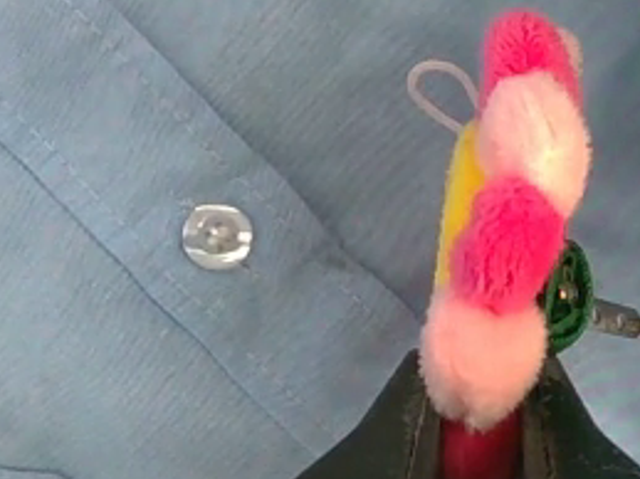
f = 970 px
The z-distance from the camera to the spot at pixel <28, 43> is 0.17 metres.
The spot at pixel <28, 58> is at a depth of 0.17 metres.
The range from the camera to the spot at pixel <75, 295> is 0.17 metres.
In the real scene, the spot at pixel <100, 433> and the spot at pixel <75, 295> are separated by 0.02 metres, point to point.
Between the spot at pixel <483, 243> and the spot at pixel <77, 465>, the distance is 0.09 metres.
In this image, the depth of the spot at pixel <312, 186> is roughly 0.17 metres.
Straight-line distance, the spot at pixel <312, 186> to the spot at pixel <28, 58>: 0.05 metres.
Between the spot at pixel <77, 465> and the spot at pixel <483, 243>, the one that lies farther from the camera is the spot at pixel <77, 465>.
